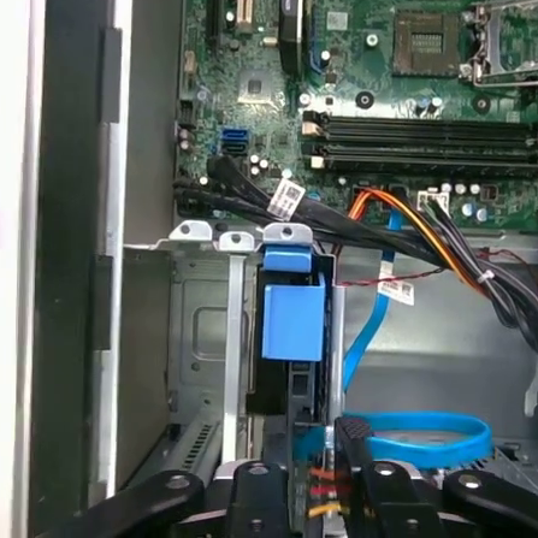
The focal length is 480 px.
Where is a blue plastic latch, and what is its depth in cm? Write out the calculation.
Pixel: (294, 308)
Edge pixels: (292, 359), (295, 285)
Apparent span = sqrt((295 - 292)^2 + (359 - 285)^2) = 74 px
True span ≈ 2.6 cm
Distance = focal length * true span / apparent span = 480 * 2.6 / 74 = 16.9 cm
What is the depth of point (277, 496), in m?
0.10
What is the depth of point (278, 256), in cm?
16.4
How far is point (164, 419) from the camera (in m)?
0.30
